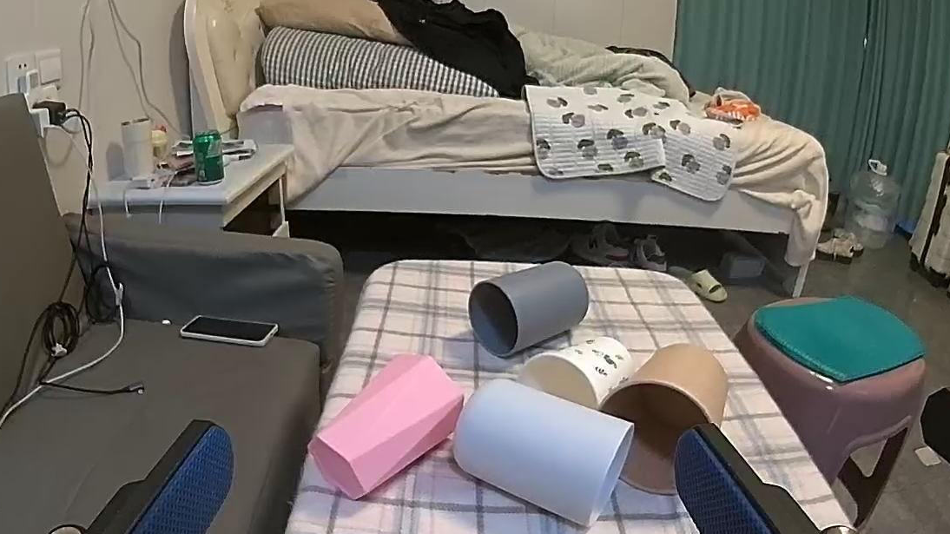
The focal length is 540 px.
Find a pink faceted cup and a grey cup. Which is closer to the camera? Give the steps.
Pink faceted cup: at (388, 435), depth ≈ 32.0 cm
Grey cup: at (529, 307), depth ≈ 46.3 cm
Depths: 32.0 < 46.3
Closer: pink faceted cup
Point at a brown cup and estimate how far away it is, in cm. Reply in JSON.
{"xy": [675, 392], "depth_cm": 33.7}
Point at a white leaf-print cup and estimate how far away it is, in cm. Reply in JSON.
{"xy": [583, 365], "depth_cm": 36.4}
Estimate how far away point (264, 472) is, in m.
0.584
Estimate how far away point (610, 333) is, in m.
0.529
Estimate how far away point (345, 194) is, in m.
1.572
